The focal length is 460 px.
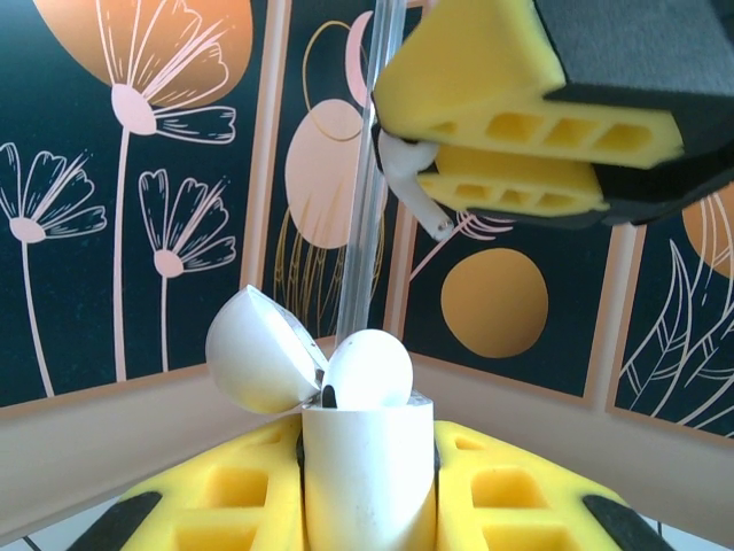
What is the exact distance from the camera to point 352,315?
0.861 meters

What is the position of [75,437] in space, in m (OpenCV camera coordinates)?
(-0.305, 0.168, 0.472)

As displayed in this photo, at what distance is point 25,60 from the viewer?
0.389 metres

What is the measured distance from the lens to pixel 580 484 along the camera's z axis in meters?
0.063

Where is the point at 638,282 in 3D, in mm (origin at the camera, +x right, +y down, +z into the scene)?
(382, 7, 628)

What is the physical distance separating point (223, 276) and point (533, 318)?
0.468m

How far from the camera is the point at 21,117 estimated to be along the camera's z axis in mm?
393

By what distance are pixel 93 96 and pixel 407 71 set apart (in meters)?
0.455

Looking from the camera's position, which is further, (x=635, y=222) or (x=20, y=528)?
(x=20, y=528)

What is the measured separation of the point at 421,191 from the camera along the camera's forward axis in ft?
0.410

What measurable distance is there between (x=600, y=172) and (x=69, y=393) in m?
0.521

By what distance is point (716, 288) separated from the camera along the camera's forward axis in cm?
58.2

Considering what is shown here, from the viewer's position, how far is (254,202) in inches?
24.97

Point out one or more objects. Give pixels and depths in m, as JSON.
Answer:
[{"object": "white charging case", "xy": [367, 465], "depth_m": 0.062}]

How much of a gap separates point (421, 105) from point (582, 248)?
64.7cm

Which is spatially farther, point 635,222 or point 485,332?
point 485,332

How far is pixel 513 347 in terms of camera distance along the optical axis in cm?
72.3

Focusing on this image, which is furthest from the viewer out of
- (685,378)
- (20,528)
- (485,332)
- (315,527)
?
(485,332)
